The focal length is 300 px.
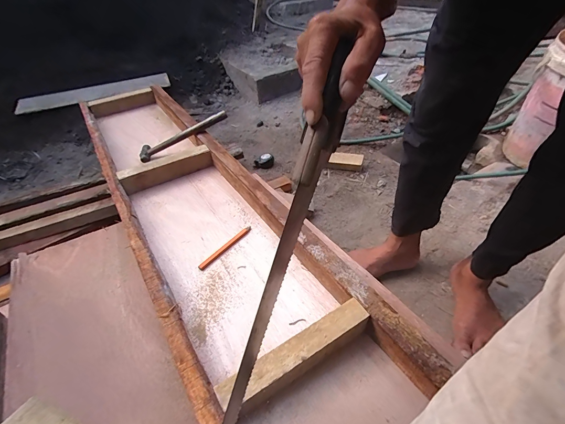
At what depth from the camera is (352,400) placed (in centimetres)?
41.6

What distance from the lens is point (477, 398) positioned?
0.190 m

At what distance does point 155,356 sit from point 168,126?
0.861 meters

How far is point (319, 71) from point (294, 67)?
1.519 meters

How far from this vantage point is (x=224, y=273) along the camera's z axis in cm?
58.1

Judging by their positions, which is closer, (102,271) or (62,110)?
(102,271)

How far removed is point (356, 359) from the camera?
456 mm

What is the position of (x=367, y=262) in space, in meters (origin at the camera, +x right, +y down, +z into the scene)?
(0.212, 0.126, 0.758)

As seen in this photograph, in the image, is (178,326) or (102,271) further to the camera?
(102,271)

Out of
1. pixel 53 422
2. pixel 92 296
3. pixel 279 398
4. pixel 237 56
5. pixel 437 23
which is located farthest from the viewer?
pixel 237 56

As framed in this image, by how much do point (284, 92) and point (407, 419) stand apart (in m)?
1.584

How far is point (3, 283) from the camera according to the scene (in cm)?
78.2

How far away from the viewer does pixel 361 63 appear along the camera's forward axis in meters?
0.273

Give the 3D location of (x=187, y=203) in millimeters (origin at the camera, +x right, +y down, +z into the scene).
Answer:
(-240, -20, 746)

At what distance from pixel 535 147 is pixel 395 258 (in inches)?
25.90

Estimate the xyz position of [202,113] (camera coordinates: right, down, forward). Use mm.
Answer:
(-434, -535, 1622)

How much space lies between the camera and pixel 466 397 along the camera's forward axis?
0.195m

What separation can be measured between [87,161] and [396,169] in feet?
4.370

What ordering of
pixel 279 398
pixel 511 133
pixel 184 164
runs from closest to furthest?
pixel 279 398, pixel 184 164, pixel 511 133

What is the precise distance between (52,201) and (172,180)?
20.00 inches

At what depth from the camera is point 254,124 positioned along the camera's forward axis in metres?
1.500

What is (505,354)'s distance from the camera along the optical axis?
190 millimetres

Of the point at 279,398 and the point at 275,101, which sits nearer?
the point at 279,398
